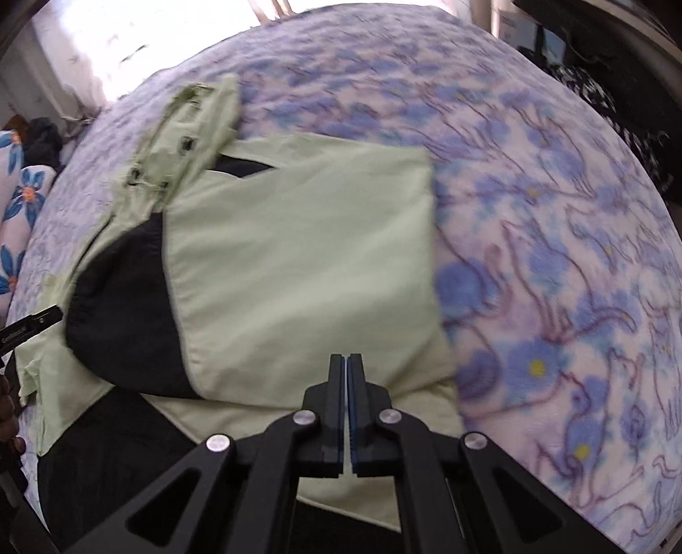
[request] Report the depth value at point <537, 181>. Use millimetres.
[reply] About 206 millimetres
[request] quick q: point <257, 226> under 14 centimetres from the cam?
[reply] No
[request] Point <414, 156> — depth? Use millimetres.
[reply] About 237 millimetres
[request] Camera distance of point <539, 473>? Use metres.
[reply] About 0.107 metres
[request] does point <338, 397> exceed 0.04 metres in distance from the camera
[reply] Yes
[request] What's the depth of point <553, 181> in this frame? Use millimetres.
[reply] About 202 millimetres
